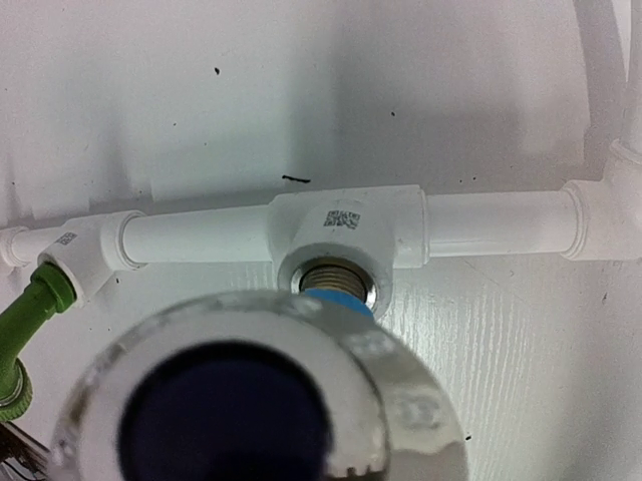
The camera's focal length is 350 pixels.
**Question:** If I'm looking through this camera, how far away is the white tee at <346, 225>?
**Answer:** 10.7 centimetres.

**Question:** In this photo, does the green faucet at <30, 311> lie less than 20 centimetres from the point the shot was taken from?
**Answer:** Yep

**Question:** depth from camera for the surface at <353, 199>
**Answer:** Its depth is about 12.2 centimetres.

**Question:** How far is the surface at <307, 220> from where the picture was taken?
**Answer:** Its depth is about 11.9 centimetres.

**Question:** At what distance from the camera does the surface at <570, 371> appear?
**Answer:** 14.3 centimetres.

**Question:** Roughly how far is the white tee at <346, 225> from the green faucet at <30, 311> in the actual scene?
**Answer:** Looks like 15.1 centimetres.

